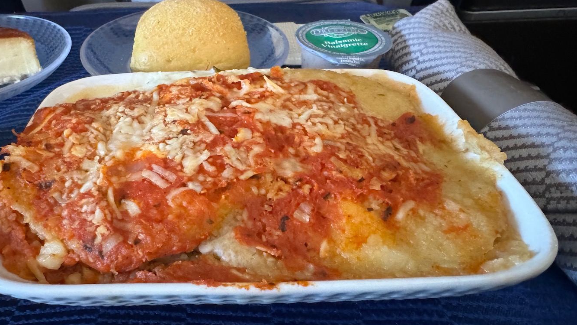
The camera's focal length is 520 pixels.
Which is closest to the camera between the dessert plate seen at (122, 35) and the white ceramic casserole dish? The white ceramic casserole dish
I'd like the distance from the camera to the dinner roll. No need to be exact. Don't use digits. Twenty-eight centimetres
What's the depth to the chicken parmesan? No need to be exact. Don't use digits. Twenty centimetres
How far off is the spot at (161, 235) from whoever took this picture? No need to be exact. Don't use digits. Nineteen centimetres
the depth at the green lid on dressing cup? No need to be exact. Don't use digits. Twenty-eight centimetres
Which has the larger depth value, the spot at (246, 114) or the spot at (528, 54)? The spot at (528, 54)
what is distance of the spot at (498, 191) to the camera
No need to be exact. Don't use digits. Twenty-one centimetres
